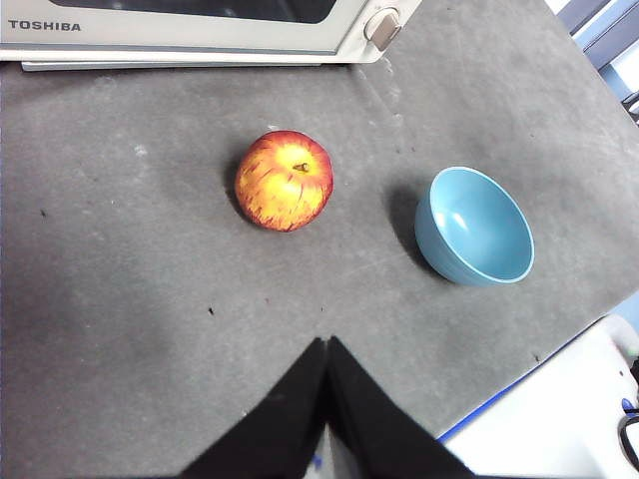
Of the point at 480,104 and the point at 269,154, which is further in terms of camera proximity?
the point at 480,104

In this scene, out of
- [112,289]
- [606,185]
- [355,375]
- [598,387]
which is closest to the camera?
[355,375]

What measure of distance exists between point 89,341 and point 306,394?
0.774 ft

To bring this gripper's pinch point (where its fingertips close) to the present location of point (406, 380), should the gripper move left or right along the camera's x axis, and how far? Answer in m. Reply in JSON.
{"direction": "right", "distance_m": 0.064}

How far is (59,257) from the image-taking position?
28.9cm

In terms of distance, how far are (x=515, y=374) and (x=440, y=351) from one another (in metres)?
0.088

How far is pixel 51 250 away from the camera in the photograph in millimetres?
289

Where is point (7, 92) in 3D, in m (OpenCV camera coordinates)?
(-0.227, -0.105, 0.322)

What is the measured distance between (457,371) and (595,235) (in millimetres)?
354

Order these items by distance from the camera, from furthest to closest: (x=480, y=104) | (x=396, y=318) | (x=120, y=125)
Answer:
(x=480, y=104)
(x=396, y=318)
(x=120, y=125)

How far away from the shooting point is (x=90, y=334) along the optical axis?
0.914ft

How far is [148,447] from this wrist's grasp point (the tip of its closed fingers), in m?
0.200

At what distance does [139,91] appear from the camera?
37.5 cm

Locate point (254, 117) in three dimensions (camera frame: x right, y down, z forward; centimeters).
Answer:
(-6.8, -11.5, 42.3)

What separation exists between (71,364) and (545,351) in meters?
0.424

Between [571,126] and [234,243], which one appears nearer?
[234,243]

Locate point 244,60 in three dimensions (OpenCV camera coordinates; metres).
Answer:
(-0.074, -0.161, 0.408)

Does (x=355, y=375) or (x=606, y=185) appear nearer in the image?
(x=355, y=375)

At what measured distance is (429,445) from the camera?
7.0 cm

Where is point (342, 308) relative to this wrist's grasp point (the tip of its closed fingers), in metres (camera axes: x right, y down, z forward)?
(0.012, 0.027, 0.250)

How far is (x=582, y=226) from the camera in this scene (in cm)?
61.4

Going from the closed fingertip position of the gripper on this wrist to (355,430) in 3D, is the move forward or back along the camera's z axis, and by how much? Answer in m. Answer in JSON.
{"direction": "back", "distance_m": 0.047}

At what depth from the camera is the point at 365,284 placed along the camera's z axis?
0.396m

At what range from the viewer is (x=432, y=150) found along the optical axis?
1.750 feet

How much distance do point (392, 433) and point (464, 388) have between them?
352 mm

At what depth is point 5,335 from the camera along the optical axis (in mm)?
258

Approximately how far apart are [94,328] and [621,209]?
0.723 metres
